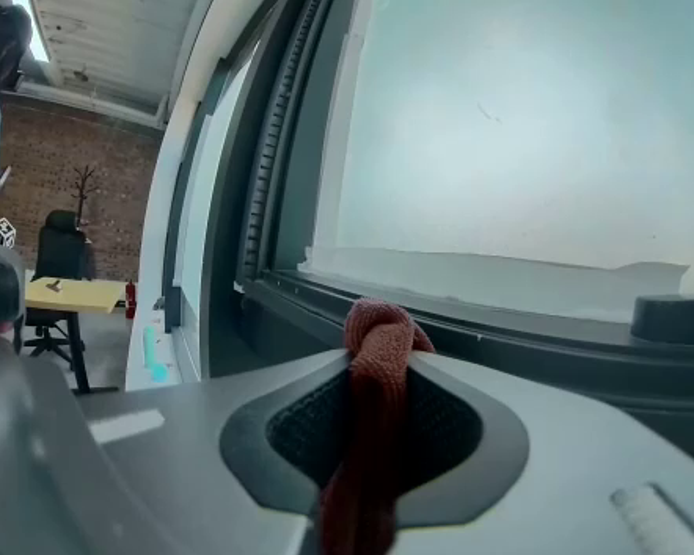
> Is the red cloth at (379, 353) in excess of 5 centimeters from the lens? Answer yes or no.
Yes
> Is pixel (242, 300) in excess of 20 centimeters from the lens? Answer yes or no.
Yes
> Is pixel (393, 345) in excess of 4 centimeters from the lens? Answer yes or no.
Yes
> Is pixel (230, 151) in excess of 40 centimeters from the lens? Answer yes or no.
No
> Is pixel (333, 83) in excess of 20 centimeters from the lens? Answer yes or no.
Yes
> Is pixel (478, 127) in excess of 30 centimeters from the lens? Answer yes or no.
No
